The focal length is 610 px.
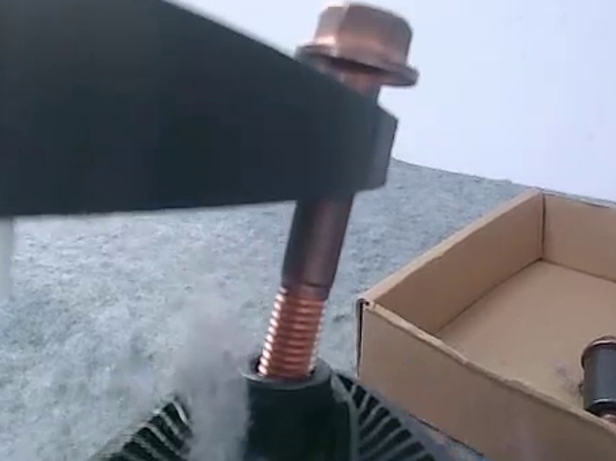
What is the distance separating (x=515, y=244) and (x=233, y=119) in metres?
0.26

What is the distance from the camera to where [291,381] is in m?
0.11

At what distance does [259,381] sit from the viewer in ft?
0.34

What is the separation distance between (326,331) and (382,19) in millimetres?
192

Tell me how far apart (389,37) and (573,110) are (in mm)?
344

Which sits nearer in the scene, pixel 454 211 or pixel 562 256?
pixel 562 256

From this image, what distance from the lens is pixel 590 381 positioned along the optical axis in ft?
0.70

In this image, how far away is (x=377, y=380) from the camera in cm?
22.6

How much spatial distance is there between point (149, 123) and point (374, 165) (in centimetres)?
4.1

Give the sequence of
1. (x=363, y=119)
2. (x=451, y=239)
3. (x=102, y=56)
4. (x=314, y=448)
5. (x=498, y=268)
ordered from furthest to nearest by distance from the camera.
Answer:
1. (x=498, y=268)
2. (x=451, y=239)
3. (x=314, y=448)
4. (x=363, y=119)
5. (x=102, y=56)

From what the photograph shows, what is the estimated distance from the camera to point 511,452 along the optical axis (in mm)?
191

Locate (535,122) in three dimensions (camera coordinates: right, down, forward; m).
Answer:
(0.155, -0.074, 0.417)

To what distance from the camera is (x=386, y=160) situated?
0.10 meters

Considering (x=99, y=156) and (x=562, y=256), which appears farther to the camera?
(x=562, y=256)

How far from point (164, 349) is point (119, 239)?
0.424 ft

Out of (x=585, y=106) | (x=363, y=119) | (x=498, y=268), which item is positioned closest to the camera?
(x=363, y=119)

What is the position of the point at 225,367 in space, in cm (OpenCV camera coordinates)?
(-1.4, 2.4, 10.5)

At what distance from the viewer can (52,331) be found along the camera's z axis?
282mm

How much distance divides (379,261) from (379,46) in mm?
243

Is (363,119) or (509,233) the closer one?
(363,119)

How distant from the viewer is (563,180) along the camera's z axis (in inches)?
16.48

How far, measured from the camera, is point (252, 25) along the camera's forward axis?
1.754ft

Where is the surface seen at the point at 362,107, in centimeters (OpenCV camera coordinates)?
(0.8, -1.7, 8.6)
